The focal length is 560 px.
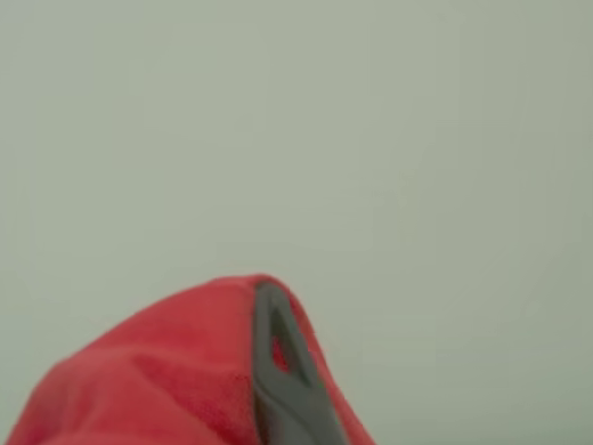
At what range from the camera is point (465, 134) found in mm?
525

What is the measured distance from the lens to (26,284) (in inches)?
19.77

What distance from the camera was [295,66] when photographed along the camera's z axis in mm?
496

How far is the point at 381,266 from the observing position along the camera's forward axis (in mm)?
543

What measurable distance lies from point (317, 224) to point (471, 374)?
0.743ft

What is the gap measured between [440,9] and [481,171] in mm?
142

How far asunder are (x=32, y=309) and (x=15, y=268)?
4.3 cm

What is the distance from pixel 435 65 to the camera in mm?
510

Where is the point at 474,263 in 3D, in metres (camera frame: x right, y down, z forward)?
(0.166, 0.040, 0.554)

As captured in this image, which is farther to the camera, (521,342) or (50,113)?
(521,342)

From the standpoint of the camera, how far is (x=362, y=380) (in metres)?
0.569

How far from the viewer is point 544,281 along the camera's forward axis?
56.6 centimetres

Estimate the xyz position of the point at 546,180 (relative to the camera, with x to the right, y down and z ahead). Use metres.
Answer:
(0.222, -0.035, 0.542)

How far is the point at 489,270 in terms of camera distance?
21.93 inches

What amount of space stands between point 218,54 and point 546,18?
27.3 cm

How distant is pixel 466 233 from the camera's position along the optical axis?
21.49 inches

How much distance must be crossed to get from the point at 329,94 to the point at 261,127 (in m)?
0.063

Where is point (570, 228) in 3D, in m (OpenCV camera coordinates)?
(0.250, 0.008, 0.555)

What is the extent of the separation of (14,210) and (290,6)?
11.78 inches
